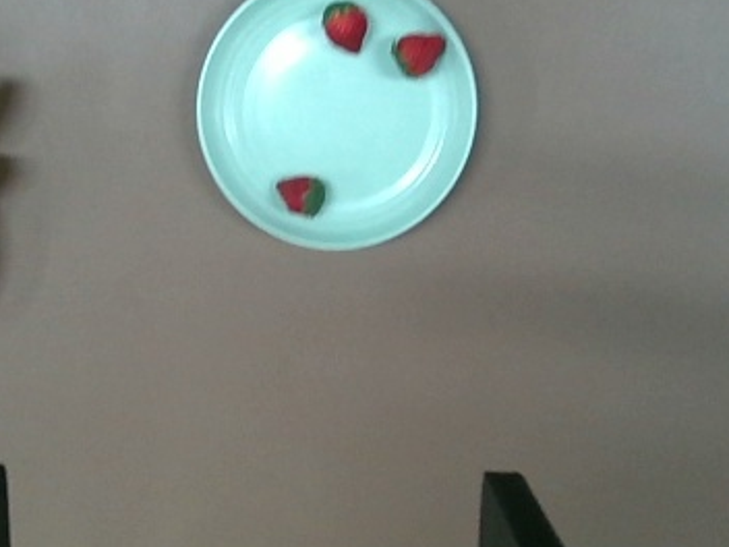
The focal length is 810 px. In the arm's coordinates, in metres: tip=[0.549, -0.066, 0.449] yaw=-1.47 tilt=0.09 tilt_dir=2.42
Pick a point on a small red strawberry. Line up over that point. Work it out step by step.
Small red strawberry: at (305, 193)
Going straight down, the gripper lands at: (323, 207)
Gap right in the picture ≈ -0.013 m
Gap up in the picture ≈ 0.012 m
Picture right, in the arm's axes = (cos(yaw), sin(yaw)) = (cos(-1.47), sin(-1.47)) = (0.101, -0.995)
Picture up, in the arm's axes = (-sin(yaw), cos(yaw)) = (0.995, 0.101)
Move = gap right × picture right + gap up × picture up = -0.013 × (0.101, -0.995) + 0.012 × (0.995, 0.101) = (0.011, 0.014) m
Goal = tip + move = (0.549, -0.066) + (0.011, 0.014) = (0.560, -0.052) m
Distance to move = √(0.011² + 0.014²) = 0.018 m
Lined up before moving (within 0.02 m)? 0.018 < 0.02, so yes
